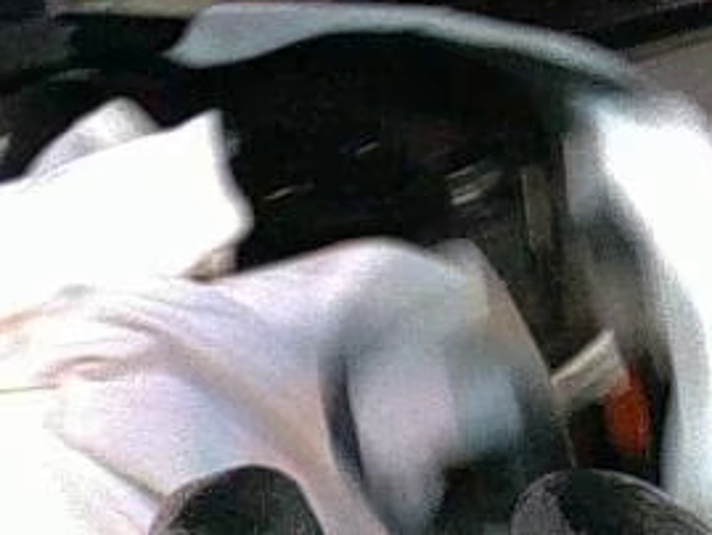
The distance from the camera to point x=181, y=141 is 33cm.
Point x=218, y=189 is farther from the camera than point x=228, y=340 by 4cm.
Between point x=101, y=332 and point x=273, y=56, the lens is nearest to point x=101, y=332.
The scene depth at point x=152, y=448 is 26cm.
